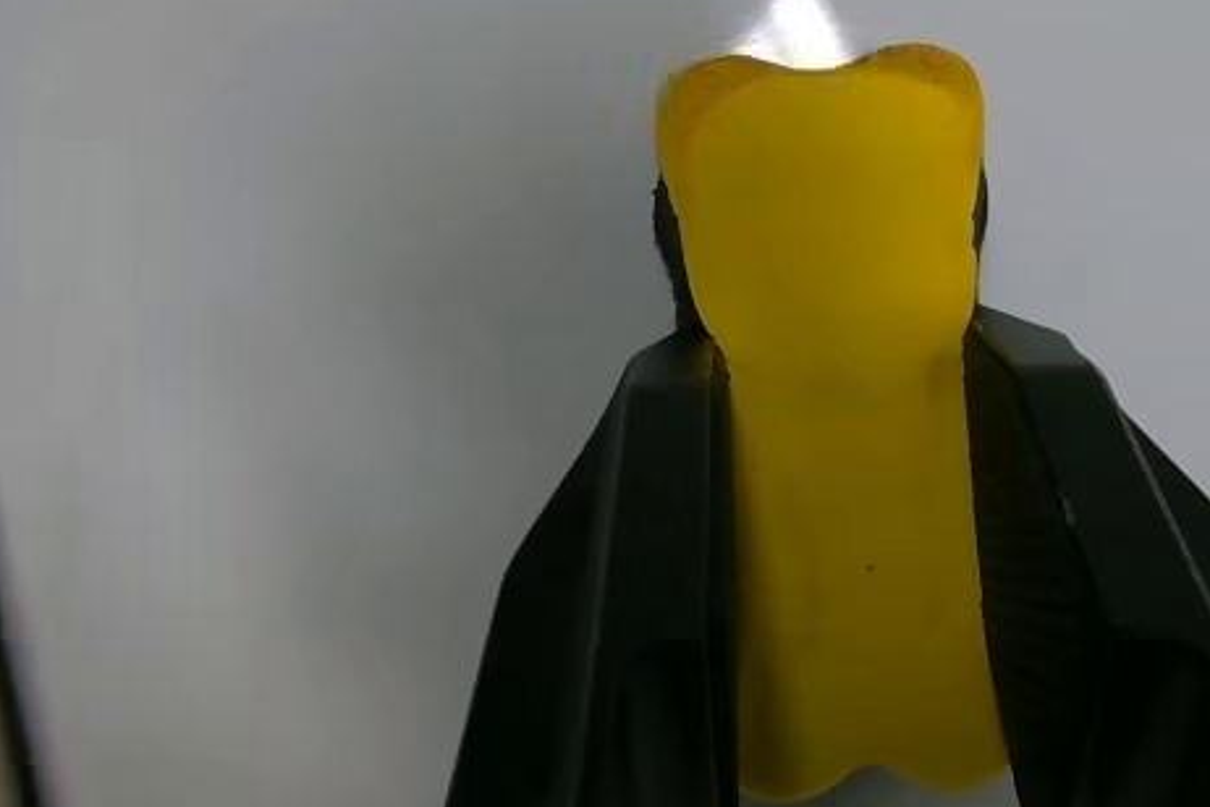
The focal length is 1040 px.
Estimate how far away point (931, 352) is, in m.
0.090
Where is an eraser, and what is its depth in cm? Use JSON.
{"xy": [847, 423], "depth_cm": 8.8}
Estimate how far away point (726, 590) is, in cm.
6.5
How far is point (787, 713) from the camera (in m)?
0.087
